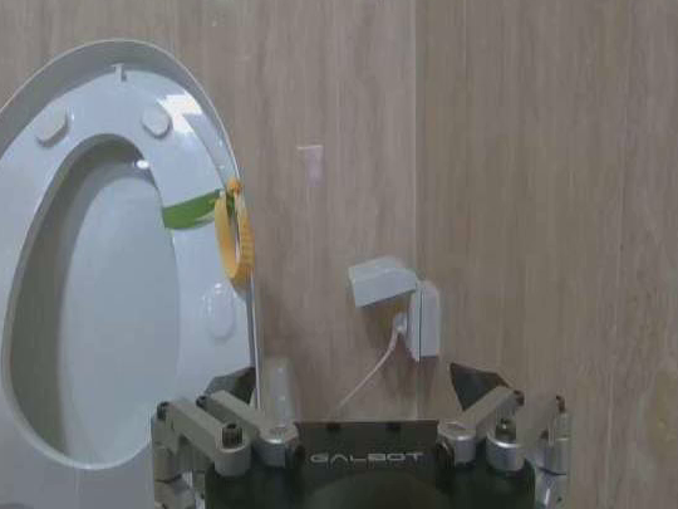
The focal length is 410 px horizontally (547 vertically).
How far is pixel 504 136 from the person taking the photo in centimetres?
48.8

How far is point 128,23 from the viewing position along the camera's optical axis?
2.480 feet

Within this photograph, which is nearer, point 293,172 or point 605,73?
point 605,73

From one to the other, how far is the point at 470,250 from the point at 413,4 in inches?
16.19

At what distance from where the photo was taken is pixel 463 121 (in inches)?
23.61

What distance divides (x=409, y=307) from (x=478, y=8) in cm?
33.7

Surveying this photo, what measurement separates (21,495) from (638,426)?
24.61 inches

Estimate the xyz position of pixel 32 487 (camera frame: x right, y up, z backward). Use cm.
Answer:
(-35.6, -20.3, -47.0)

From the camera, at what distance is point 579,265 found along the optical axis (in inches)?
14.00

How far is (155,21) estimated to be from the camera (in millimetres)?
758

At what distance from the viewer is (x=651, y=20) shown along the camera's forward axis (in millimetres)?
286

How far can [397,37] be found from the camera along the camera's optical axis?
778 millimetres

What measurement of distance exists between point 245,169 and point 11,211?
37.1 cm

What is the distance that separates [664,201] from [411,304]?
1.244ft

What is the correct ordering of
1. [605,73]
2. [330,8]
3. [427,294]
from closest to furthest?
[605,73] < [427,294] < [330,8]

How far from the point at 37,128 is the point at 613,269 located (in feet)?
2.088

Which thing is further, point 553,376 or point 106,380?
point 106,380

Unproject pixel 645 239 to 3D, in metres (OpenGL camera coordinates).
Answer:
(0.220, 0.008, -0.287)

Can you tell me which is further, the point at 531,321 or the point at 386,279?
the point at 386,279

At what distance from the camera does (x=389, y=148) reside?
0.781 meters

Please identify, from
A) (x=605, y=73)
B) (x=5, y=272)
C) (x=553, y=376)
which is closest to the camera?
(x=605, y=73)

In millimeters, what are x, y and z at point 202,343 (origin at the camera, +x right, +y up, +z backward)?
(-155, -76, -466)

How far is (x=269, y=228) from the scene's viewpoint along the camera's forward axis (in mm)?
783
